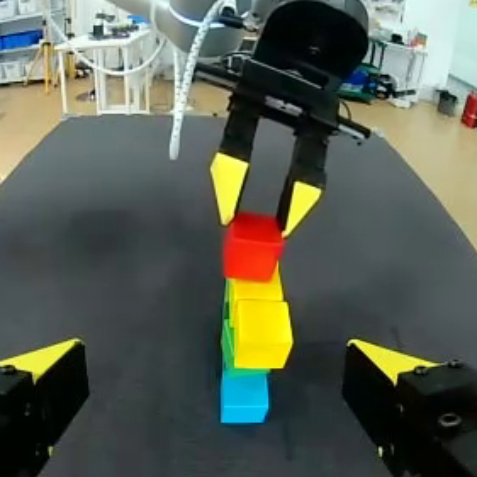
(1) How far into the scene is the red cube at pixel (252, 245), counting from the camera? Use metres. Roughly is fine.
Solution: about 0.21 m
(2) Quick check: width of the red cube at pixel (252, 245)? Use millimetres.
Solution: about 34 mm
